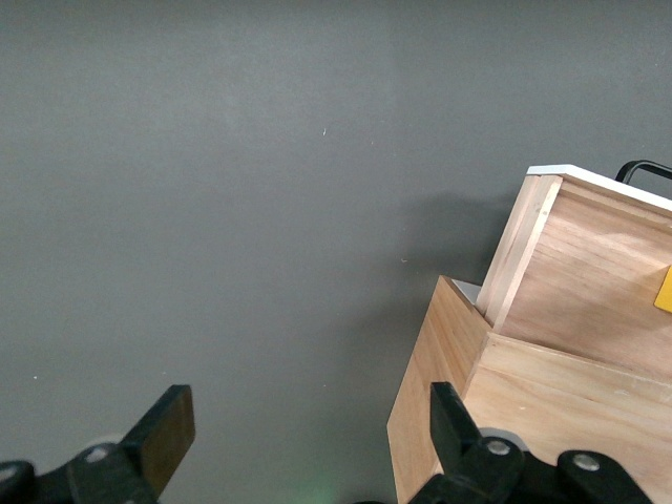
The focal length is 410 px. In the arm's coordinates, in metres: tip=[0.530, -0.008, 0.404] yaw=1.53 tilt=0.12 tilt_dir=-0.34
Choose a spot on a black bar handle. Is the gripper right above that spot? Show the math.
Black bar handle: at (626, 172)
Spot straight below the gripper: (342, 240)
Error right in the image ≈ 0.287 m
Error up in the image ≈ 0.088 m
Image right, in the arm's axes = (cos(yaw), sin(yaw)) = (cos(1.53), sin(1.53)) = (0.041, 0.999)
Image up, in the arm's axes = (-sin(yaw), cos(yaw)) = (-0.999, 0.041)
Move = error right × image right + error up × image up = 0.287 × (0.041, 0.999) + 0.088 × (-0.999, 0.041) = (-0.076, 0.290) m
Goal = tip + move = (0.530, -0.008) + (-0.076, 0.290) = (0.454, 0.282) m
Length of the move = √((-0.076)² + 0.290²) = 0.300 m
Lined up (within 0.02 m)? 0.300 ≥ 0.02, so no
